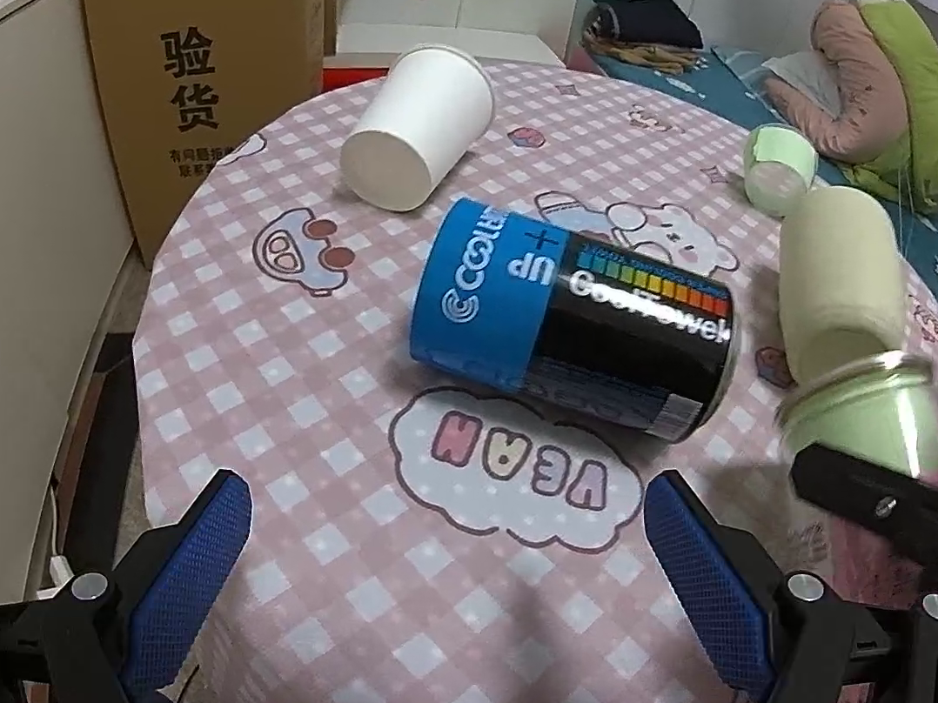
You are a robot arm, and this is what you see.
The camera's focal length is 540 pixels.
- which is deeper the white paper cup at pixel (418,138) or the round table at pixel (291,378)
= white paper cup
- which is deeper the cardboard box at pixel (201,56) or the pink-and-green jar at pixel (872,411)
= cardboard box
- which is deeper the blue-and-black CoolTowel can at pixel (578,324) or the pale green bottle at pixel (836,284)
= pale green bottle
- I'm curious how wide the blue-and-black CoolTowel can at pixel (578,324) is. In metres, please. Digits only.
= 0.058
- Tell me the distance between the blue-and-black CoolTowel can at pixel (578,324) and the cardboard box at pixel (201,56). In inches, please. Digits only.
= 38.0
